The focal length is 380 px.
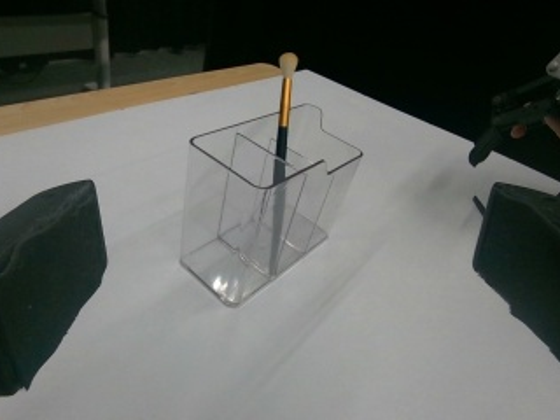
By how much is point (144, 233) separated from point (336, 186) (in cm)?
15.4

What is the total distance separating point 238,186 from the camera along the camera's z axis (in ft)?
0.680

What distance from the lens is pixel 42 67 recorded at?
2037 mm

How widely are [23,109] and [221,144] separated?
0.330m

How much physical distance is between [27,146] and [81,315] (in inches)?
8.37

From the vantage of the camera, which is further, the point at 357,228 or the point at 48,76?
the point at 48,76

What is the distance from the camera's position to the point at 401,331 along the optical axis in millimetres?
277

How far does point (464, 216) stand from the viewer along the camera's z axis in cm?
42.9

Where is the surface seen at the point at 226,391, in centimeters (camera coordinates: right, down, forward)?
(-3.0, 10.2, 21.3)

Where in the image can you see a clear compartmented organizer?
(242, 230)

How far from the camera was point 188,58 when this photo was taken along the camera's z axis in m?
2.761

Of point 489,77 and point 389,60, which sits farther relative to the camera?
point 389,60

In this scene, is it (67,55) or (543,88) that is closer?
(543,88)

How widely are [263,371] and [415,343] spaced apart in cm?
11.4

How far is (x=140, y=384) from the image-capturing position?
0.204 metres

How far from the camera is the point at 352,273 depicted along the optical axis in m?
0.314

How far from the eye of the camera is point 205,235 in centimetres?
24.4

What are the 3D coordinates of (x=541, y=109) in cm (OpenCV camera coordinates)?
(24.4, -9.4, 36.4)

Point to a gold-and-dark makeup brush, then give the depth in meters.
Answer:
(286, 114), 0.277 meters
